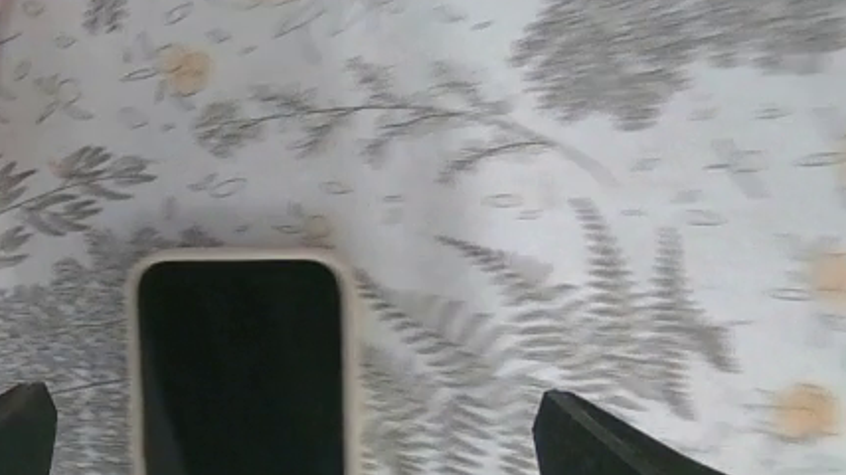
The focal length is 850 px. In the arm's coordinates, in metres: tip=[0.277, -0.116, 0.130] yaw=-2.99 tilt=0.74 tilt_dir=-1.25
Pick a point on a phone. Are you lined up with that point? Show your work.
Phone: pixel (246, 384)
Going straight down, the gripper lands at: (359, 300)
Gap right in the image ≈ -0.036 m
Gap up in the image ≈ -0.028 m
Image right, in the arm's axes = (cos(yaw), sin(yaw)) = (cos(-2.99), sin(-2.99)) = (-0.989, -0.151)
Image up, in the arm's axes = (-sin(yaw), cos(yaw)) = (0.151, -0.989)
Move = gap right * image right + gap up * image up = -0.036 * (-0.989, -0.151) + (-0.028) * (0.151, -0.989) = (0.031, 0.033) m
Goal = tip + move = (0.277, -0.116) + (0.031, 0.033) = (0.308, -0.083) m
Distance to move = sqrt(0.031^2 + 0.033^2) = 0.045 m
Lined up (within 0.02 m)? 0.045 >= 0.02, so no
